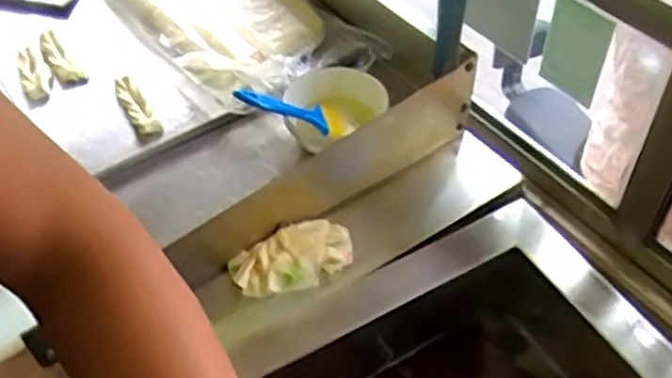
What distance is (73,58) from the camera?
1104 mm

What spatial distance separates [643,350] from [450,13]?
0.529 metres

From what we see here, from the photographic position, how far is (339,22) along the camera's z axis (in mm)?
1194

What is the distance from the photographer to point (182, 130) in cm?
100.2

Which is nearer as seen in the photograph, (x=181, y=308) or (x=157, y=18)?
(x=181, y=308)

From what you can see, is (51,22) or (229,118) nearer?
(229,118)

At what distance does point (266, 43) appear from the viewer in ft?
3.619

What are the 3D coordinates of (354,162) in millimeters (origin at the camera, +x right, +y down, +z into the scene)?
(24, -36, 955)

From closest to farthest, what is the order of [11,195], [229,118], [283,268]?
[11,195] < [283,268] < [229,118]

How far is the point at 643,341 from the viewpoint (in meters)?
0.985

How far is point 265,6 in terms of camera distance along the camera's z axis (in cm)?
118.4

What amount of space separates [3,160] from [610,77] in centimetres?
151.2

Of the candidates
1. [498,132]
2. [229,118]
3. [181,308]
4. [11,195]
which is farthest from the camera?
[498,132]

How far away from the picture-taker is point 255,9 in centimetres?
116.6

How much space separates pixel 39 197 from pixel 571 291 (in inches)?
24.26

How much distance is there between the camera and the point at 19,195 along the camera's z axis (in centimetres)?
37.3

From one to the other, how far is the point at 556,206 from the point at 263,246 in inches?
17.30

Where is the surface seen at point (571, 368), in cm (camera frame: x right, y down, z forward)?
(28.8, 21.9, 87.6)

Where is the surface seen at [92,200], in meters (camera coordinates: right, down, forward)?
(-0.138, 0.007, 0.408)

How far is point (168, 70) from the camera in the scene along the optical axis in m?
1.058

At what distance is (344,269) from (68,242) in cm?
50.4

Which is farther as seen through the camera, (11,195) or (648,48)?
(648,48)

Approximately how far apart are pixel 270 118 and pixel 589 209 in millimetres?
462
